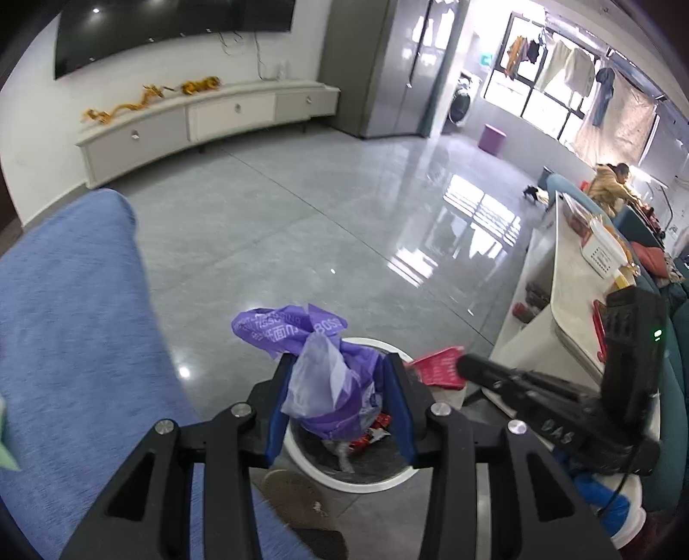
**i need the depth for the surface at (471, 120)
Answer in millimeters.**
~2781 mm

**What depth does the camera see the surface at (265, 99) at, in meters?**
~1.287 m

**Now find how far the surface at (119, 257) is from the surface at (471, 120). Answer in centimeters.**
~402.6 cm

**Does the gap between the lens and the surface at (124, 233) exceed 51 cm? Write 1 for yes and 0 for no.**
0

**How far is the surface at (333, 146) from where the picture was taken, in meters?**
~1.621 m

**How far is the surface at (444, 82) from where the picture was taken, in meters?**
~1.785 m

